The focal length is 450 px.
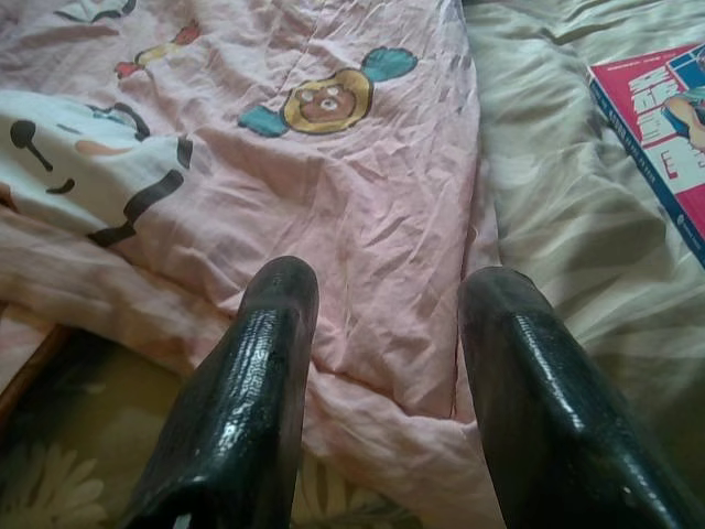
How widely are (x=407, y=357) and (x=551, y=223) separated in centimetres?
12.6

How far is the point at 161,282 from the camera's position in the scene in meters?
0.248

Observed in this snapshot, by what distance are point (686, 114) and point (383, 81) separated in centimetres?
20.7

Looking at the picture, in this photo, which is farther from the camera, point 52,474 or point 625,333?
point 52,474

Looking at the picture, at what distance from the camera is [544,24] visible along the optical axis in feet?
1.324

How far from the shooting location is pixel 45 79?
1.636 feet

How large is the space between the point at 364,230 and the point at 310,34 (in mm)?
241

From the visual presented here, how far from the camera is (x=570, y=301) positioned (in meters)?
0.233

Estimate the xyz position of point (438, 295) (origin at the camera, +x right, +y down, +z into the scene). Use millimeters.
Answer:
(41, 15, 217)

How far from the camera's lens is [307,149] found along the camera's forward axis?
30.6 centimetres

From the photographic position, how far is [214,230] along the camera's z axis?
26.2 centimetres

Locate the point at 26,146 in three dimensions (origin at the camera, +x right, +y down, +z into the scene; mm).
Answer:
(-198, -72, 264)

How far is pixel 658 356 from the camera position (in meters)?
0.214

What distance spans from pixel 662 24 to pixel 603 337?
31.1 centimetres

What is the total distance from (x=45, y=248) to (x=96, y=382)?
0.082 metres

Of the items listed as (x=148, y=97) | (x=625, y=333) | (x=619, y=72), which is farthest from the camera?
(x=148, y=97)

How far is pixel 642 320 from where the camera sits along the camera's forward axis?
22.1 centimetres

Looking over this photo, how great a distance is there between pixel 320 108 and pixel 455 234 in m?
0.166

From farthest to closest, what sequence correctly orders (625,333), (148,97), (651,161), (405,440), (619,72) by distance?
(148,97) > (619,72) > (651,161) > (625,333) > (405,440)

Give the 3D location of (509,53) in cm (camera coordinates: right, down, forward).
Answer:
(13.4, -18.4, 38.0)

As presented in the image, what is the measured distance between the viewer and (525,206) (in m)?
0.274

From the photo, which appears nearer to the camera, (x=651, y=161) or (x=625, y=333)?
(x=625, y=333)
